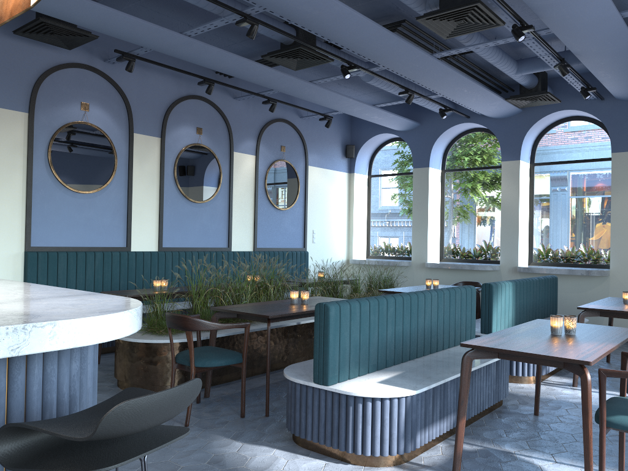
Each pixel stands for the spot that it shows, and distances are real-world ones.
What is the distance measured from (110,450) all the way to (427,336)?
10.5ft

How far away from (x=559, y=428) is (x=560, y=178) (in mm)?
5694

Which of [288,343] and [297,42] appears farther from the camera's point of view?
[297,42]

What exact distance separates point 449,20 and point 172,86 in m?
4.01

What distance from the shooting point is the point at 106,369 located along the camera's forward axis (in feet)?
17.9

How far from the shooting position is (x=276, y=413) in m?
4.19

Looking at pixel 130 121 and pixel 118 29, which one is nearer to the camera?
pixel 118 29

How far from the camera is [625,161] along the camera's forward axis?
768 centimetres

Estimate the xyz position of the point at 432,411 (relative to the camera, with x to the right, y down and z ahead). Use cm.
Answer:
(75, 112, 344)

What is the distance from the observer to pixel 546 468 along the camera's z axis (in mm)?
3240

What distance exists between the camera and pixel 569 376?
18.2ft

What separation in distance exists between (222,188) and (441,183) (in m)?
4.15

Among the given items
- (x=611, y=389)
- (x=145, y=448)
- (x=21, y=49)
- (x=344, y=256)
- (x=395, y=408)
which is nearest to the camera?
(x=145, y=448)

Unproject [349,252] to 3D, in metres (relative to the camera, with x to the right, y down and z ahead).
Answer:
(0.69, 0.33, 10.69)

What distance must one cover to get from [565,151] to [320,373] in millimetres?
7006

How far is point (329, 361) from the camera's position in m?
3.29

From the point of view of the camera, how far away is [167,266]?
7.35 meters

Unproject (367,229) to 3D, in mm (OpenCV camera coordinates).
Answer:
(1074, -118, 11009)

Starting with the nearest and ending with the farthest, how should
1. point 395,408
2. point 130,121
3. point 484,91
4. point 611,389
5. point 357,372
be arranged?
point 395,408 → point 357,372 → point 611,389 → point 130,121 → point 484,91

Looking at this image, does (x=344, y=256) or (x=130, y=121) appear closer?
(x=130, y=121)

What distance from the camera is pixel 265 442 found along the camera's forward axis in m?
3.57

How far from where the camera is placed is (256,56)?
763cm

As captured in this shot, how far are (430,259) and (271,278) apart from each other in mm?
4417
